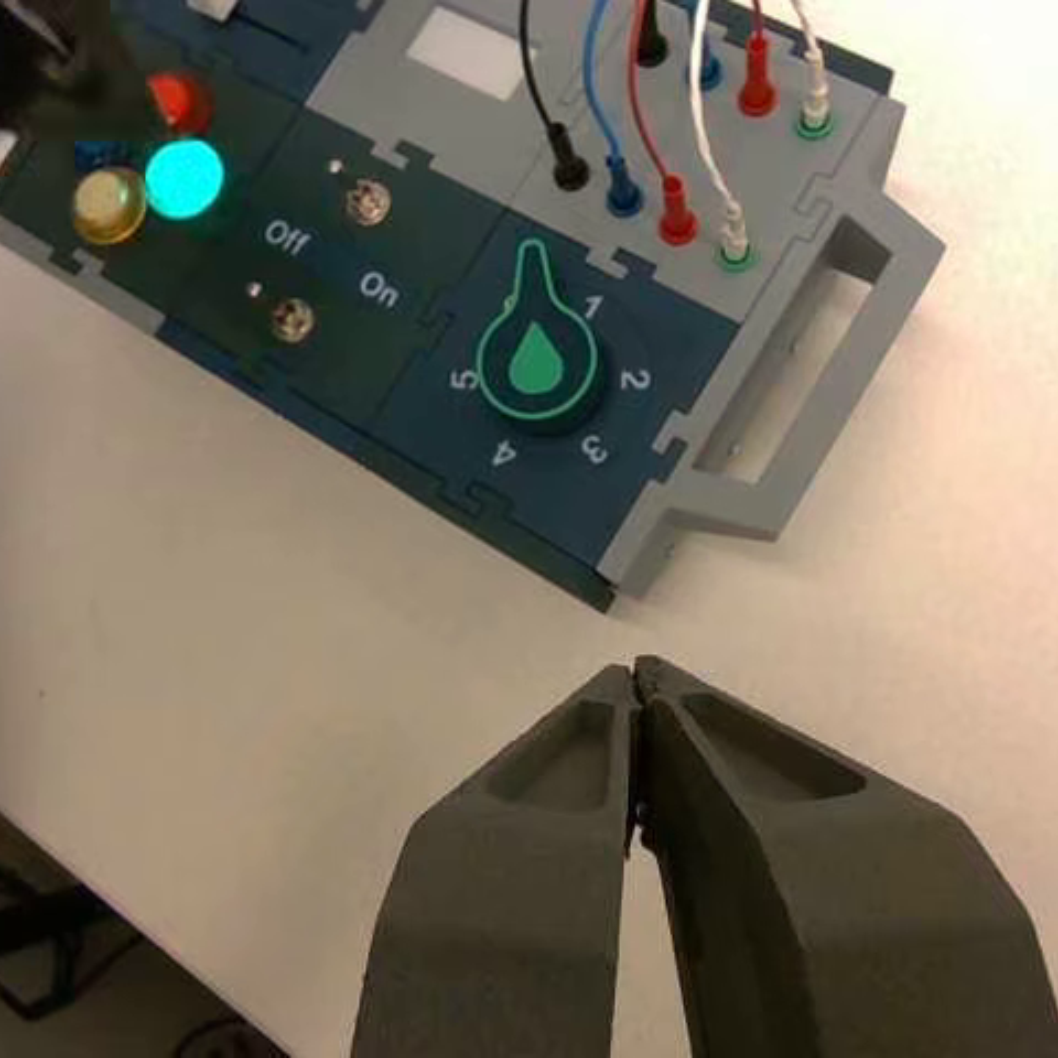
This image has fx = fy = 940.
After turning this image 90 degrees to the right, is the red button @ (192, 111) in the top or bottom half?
Top
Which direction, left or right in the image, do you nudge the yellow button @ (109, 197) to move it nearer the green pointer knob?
Right
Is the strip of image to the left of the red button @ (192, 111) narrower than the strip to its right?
Yes
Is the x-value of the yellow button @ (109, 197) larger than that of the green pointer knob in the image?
No
